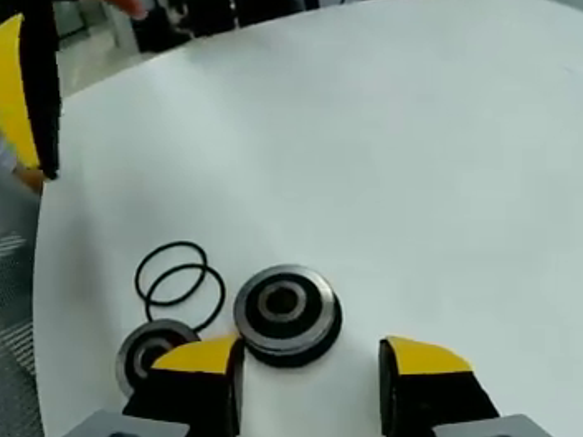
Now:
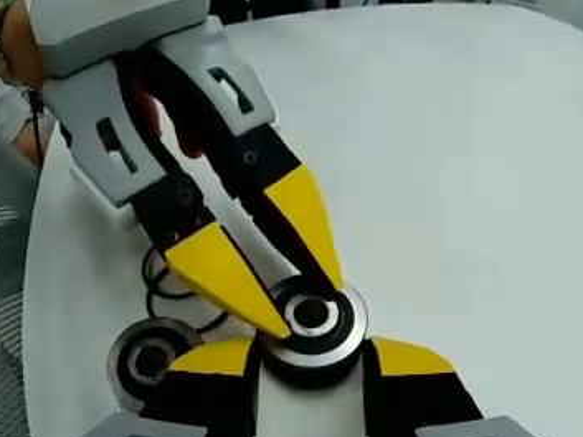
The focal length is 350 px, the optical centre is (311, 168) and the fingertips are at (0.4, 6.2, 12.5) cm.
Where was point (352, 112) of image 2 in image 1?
[332, 110]
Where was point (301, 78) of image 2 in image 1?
[286, 80]
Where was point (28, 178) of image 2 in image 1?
[31, 205]
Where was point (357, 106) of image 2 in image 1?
[337, 103]
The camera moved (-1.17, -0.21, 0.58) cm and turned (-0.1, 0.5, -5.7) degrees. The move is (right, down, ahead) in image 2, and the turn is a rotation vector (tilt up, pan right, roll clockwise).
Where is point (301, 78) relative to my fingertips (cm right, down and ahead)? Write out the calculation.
In image 1: (286, 80)
Lens distortion: small
With the camera's turn undone = (286, 80) rotated by (0.1, -0.5, 5.7) degrees = (292, 77)
Shift in x = 292 - 301 = -9 px, too small to triangulate
Estimated depth ≈ 34.3 cm
Right of the camera ≈ -1.0 cm
Down from the camera ≈ -9.1 cm
From the fingertips = (right, down, depth) - fingertips = (-1.0, -9.1, 34.3) - (0.4, 6.2, 12.5) = (-1.4, -15.3, 21.8) cm
If I closed now, would that point be between the fingertips? no
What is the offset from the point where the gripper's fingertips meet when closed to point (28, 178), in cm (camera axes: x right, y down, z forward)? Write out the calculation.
In image 1: (31, 205)
Lens distortion: too large to triangulate
Estimated depth ≈ 22.6 cm
Right of the camera ≈ -24.0 cm
Down from the camera ≈ 0.9 cm
From the fingertips = (right, down, depth) - fingertips = (-24.0, 0.9, 22.6) - (0.4, 6.2, 12.5) = (-24.4, -5.3, 10.1) cm
If I closed now, would that point be between the fingertips? no
